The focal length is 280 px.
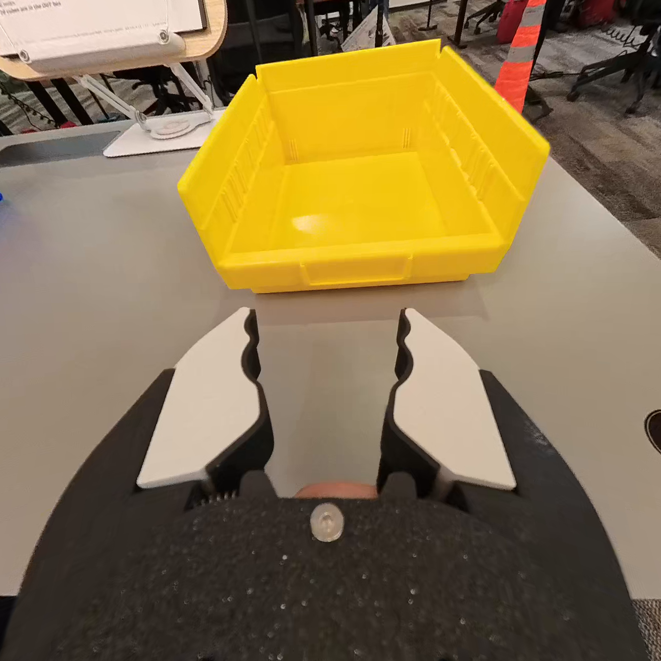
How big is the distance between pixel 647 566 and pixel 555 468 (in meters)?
0.134

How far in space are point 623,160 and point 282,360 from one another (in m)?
2.267

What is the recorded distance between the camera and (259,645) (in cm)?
3.7

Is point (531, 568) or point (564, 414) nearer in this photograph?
point (531, 568)

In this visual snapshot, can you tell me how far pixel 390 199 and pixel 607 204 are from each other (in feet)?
5.362

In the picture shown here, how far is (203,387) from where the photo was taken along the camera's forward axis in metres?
0.081

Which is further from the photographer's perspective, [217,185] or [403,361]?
[217,185]

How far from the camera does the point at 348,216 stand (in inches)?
12.03

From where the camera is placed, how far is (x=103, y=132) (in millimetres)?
574

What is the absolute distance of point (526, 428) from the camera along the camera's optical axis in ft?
0.234

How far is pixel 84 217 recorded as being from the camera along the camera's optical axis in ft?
1.212

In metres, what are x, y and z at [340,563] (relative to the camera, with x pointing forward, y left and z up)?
(0.045, -0.002, -0.037)

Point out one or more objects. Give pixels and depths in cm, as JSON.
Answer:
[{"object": "orange cone", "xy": [518, 53], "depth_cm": 129.5}, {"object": "empty yellow box", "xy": [354, 266], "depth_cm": 19.9}]

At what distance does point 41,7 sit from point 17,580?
24.07 inches

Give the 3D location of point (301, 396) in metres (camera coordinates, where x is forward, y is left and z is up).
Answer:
(0.191, 0.020, -0.045)

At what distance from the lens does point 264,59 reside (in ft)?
4.417

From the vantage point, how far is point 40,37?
0.361m

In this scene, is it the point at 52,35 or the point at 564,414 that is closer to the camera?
the point at 564,414
